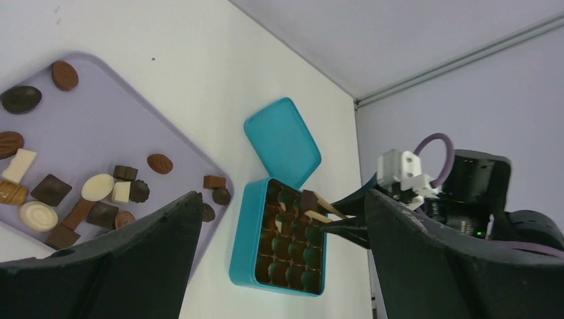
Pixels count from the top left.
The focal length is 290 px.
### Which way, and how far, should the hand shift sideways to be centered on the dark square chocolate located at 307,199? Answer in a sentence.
The side offset from the fingertips to the dark square chocolate located at 307,199 works out to 3.2 cm right.

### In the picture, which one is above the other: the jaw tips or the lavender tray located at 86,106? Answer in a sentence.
The lavender tray located at 86,106 appears above the jaw tips in the picture.

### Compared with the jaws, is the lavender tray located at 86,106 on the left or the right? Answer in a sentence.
Horizontally, the lavender tray located at 86,106 is offset from the gripper to the left.

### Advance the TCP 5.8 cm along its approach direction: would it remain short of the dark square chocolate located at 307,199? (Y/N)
Y

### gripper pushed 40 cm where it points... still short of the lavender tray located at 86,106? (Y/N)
N

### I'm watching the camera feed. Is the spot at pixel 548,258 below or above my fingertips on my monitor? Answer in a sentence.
The spot at pixel 548,258 appears below the fingertips in the 2D image.

